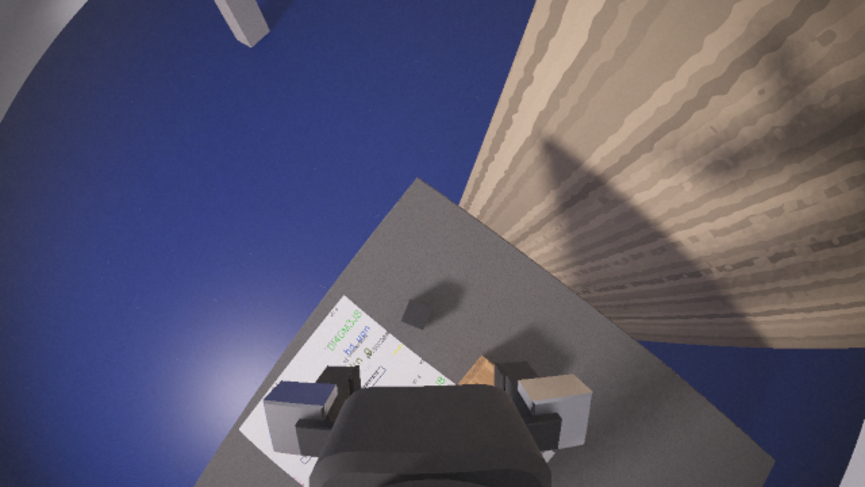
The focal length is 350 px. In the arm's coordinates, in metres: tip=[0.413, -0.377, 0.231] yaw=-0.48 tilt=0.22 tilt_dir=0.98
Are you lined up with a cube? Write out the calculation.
Cube: pixel (416, 314)
Where the gripper would land: (422, 342)
Offset right in the picture ≈ -0.005 m
Offset up in the picture ≈ 0.030 m
Picture right, in the arm's axes = (cos(yaw), sin(yaw)) = (cos(-0.48), sin(-0.48)) = (0.887, -0.462)
Picture up, in the arm's axes = (-sin(yaw), cos(yaw)) = (0.462, 0.887)
Move = offset right × picture right + offset up × picture up = -0.005 × (0.887, -0.462) + 0.030 × (0.462, 0.887) = (0.009, 0.029) m
New position = tip + move = (0.413, -0.377) + (0.009, 0.029) = (0.422, -0.348) m
Distance to move = √(0.009² + 0.029²) = 0.030 m
Lined up (within 0.02 m)? 0.030 ≥ 0.02, so no
